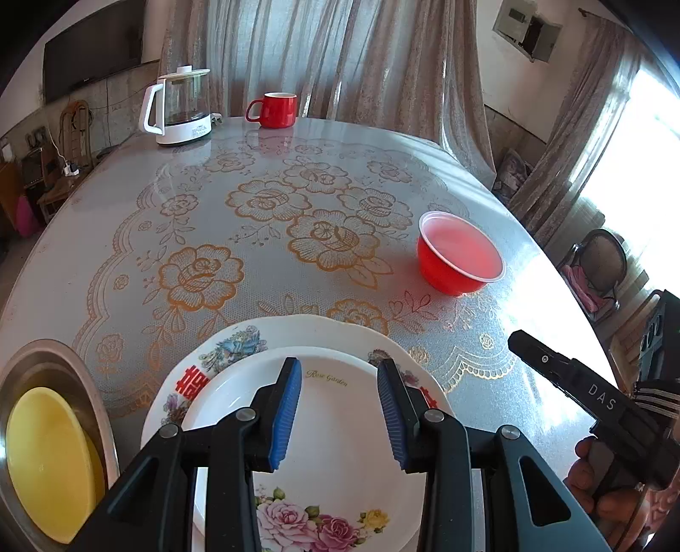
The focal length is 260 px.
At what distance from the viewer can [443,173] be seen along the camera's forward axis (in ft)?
1.779

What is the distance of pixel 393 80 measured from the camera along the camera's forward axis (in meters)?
1.192

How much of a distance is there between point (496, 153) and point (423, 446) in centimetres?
282.4

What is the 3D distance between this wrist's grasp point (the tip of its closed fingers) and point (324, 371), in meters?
0.041

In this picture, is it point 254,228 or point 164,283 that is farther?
point 254,228

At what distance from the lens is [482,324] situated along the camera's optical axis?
266 millimetres

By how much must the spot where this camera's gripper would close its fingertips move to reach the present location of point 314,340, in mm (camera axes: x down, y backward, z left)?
(-5, -41, 15)

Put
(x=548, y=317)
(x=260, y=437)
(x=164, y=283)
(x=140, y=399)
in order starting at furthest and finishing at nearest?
(x=548, y=317), (x=164, y=283), (x=140, y=399), (x=260, y=437)

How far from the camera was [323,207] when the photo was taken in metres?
0.336

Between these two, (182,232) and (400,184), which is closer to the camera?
(182,232)

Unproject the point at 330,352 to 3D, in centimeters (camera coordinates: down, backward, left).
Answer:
(3.6, -16.6, 0.4)

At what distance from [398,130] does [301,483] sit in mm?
1835

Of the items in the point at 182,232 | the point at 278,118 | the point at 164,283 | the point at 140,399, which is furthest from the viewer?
the point at 278,118

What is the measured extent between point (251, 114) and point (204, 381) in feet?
2.149

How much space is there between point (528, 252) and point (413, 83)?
1446 mm

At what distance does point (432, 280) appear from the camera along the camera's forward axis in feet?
0.896

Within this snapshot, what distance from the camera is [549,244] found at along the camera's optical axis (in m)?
1.729

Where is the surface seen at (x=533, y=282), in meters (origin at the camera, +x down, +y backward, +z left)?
(-0.023, -0.351, -0.330)

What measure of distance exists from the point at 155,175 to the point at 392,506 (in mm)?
523

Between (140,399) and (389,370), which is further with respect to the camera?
(140,399)

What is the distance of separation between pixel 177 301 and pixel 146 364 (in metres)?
0.066

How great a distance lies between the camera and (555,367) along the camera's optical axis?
0.400ft

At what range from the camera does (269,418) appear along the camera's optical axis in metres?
0.077

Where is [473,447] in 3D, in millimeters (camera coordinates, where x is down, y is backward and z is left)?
(48, -65, -43)

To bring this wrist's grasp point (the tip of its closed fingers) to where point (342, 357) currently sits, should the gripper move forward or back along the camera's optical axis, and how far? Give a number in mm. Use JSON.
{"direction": "forward", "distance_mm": 34}

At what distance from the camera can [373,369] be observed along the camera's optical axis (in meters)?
0.164

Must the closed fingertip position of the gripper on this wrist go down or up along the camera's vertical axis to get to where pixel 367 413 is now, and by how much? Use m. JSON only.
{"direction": "down", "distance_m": 0.045}
